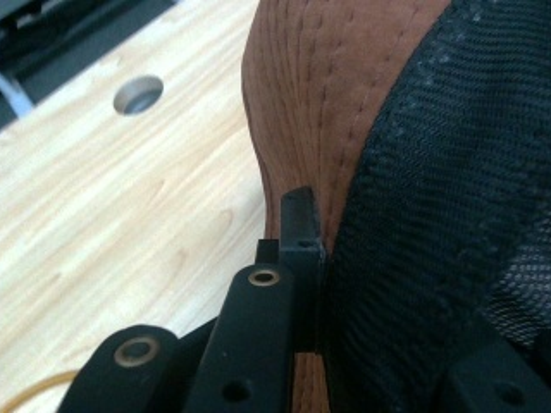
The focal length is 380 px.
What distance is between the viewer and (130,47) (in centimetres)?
39.6

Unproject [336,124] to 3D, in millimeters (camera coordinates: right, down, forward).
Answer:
(15, -20, 89)

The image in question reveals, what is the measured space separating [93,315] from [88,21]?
179.3 cm

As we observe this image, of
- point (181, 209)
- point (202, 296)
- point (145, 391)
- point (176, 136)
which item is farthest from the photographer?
point (176, 136)

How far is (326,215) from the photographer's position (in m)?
0.09

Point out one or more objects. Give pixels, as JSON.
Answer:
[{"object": "brown brim", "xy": [309, 86]}]

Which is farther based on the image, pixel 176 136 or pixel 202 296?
pixel 176 136

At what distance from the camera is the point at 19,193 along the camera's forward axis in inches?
12.72

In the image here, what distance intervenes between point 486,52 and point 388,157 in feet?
0.08

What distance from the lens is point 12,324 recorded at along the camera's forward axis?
260mm

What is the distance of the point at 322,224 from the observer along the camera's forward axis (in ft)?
0.30

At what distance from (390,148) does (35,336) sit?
10.77 inches

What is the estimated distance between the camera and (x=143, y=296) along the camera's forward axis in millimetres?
248

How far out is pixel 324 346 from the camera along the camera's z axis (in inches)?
3.25

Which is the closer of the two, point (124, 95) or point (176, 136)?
point (176, 136)

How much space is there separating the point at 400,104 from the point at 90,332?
0.25m

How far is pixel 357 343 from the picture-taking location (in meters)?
0.07

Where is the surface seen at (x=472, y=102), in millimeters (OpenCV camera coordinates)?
(35, -18, 65)
